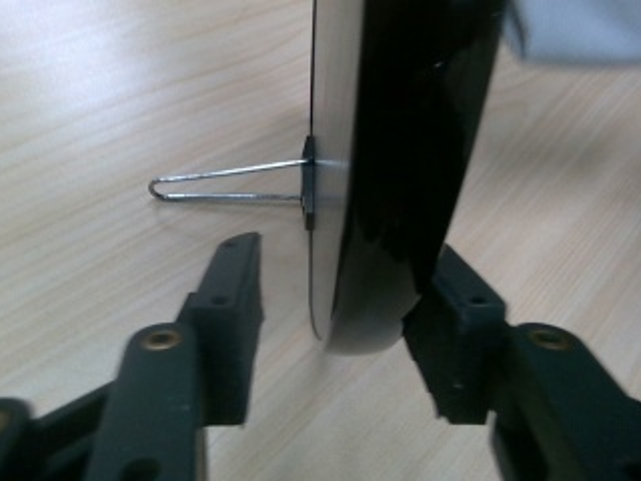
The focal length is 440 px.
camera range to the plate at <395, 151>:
6 cm
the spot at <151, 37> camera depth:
26 cm
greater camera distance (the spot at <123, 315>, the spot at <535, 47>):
the spot at <535, 47>
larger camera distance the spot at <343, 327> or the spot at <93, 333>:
the spot at <93, 333>
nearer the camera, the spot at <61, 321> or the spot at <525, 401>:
the spot at <525, 401>
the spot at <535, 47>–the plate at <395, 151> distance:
18 cm
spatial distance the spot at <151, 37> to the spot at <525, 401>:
28 cm
